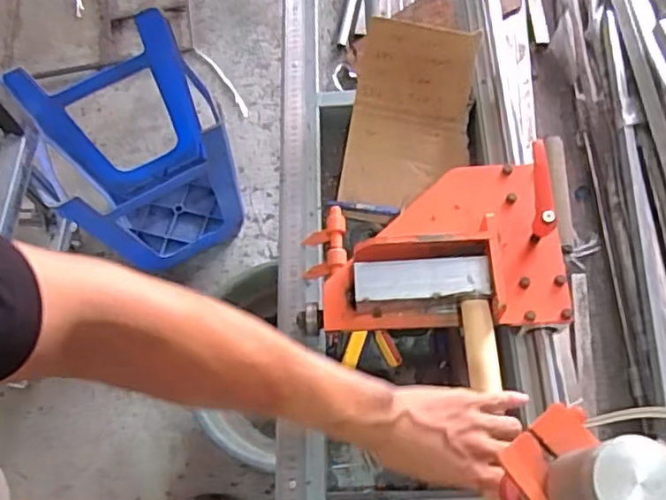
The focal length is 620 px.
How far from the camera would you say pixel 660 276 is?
51.57 inches

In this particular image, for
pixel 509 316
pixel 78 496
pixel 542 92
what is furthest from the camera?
pixel 542 92

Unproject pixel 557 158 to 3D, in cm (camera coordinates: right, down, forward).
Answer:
(52.3, -21.3, 143.5)

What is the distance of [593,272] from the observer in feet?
4.492

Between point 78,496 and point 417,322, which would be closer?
point 417,322

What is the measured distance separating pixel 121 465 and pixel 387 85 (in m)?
0.972

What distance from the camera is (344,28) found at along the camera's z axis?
167.9 cm

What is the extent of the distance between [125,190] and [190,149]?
182 mm

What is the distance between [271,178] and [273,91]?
0.920ft

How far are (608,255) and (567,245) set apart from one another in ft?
0.294

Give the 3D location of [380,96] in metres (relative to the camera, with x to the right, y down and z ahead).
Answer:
(0.060, -0.194, 0.781)

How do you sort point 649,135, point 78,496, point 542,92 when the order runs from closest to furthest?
point 78,496, point 649,135, point 542,92

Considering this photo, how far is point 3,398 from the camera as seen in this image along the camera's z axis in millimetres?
1368

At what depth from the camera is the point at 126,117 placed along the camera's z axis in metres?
1.619

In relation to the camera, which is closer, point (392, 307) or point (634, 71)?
point (392, 307)

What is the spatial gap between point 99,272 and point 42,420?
1.155 metres

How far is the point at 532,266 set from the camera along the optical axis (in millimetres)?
633

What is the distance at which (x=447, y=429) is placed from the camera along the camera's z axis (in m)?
0.490

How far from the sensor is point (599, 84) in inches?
60.89

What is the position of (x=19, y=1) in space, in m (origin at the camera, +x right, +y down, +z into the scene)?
(-0.932, -0.740, 1.837)

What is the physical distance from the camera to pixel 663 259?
1.322m

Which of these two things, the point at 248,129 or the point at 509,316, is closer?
the point at 509,316

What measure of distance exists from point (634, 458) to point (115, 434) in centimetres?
124.0
